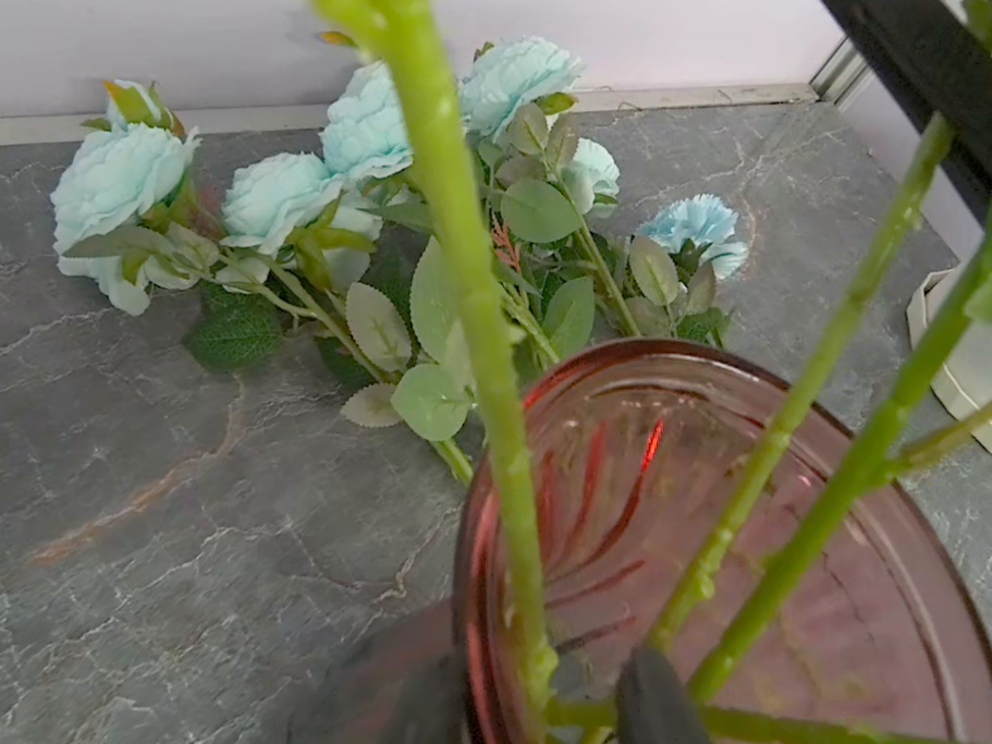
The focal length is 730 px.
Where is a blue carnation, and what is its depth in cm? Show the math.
Location: (366, 147)
Opposite edges: (349, 84), (374, 178)
Size in pixels = √((374 − 349)² + (178 − 84)²) = 97 px
Physical size ≈ 5.0 cm
Distance from the camera = focal length × physical size ÷ size in pixels = 730 × 5.0 ÷ 97 = 37.6 cm
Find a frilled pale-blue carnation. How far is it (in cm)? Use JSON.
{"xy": [693, 220], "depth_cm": 42.0}
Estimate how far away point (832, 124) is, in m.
0.706
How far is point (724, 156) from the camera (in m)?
0.597
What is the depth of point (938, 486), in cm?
47.5
